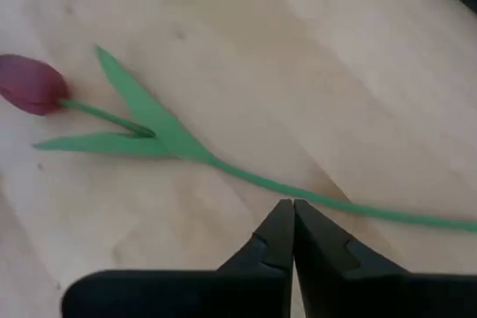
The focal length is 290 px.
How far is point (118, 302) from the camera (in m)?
0.035
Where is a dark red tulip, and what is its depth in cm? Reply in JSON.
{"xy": [26, 83], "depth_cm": 17.7}
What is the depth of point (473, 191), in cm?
13.8
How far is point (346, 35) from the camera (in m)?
0.159
